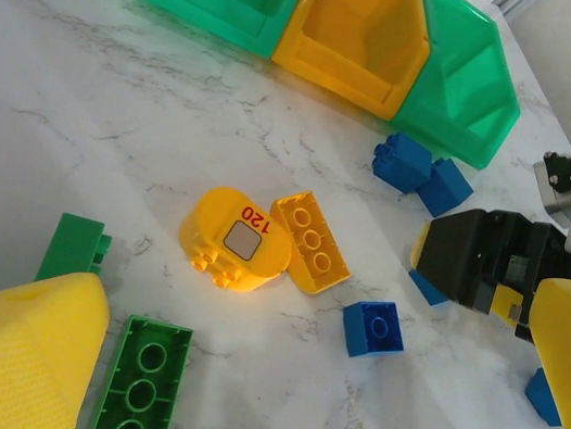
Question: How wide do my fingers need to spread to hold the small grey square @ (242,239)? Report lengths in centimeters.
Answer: 2 cm

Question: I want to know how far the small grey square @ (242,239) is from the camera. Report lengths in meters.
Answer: 0.24 m

